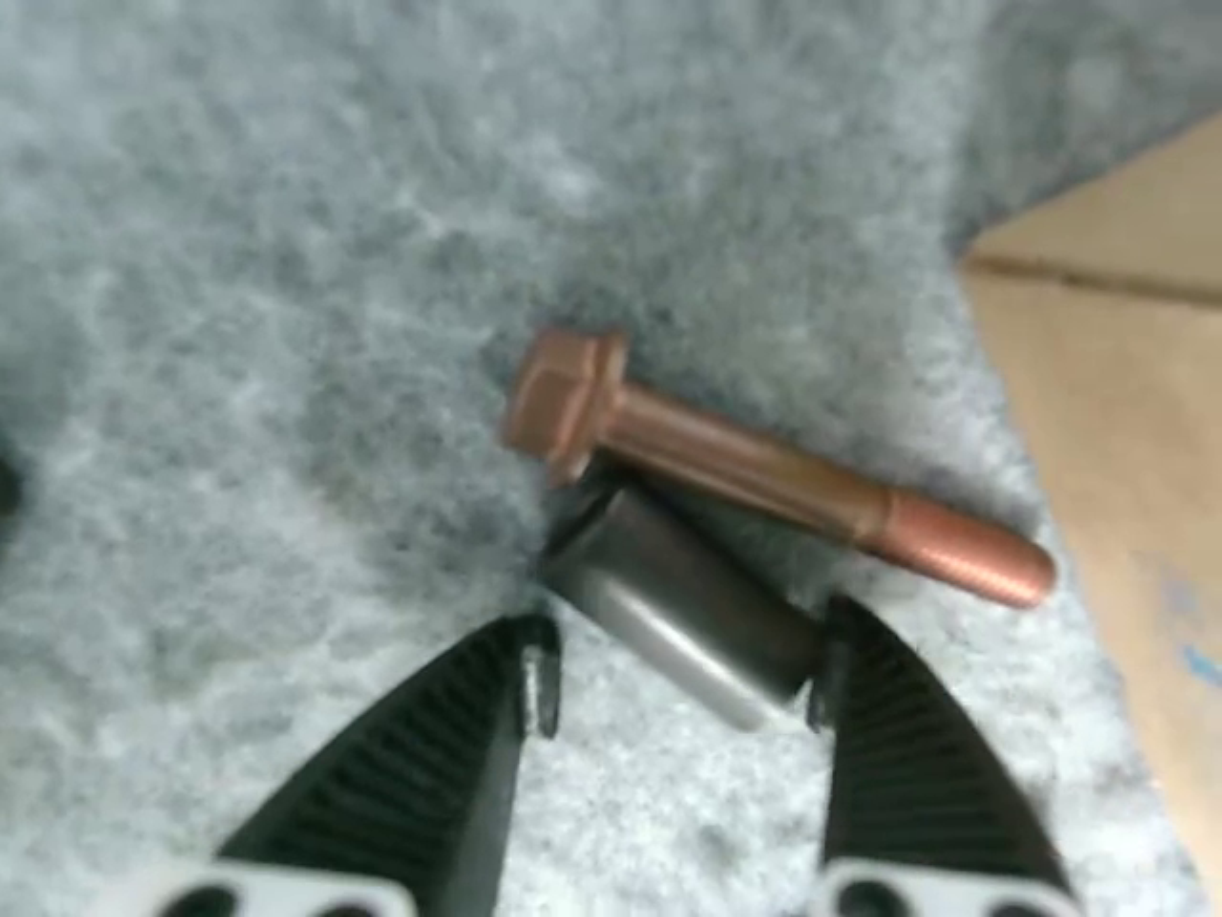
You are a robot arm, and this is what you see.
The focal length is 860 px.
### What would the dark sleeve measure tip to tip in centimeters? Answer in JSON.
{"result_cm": 3}

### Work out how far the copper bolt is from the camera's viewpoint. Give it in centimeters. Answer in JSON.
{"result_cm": 9}

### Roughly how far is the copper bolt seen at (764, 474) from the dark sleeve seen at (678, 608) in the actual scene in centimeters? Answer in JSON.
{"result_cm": 2}

